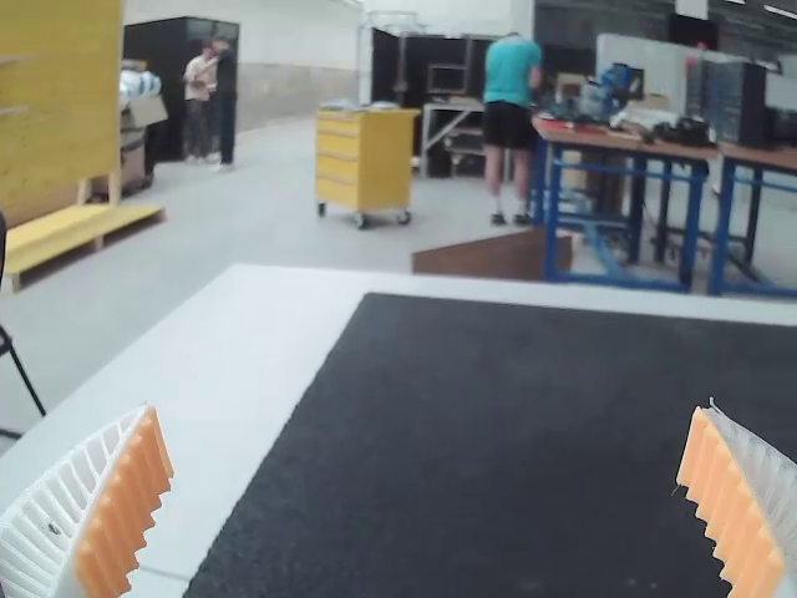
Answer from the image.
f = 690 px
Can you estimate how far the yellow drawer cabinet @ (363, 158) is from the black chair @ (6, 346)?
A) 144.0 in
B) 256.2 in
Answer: A)
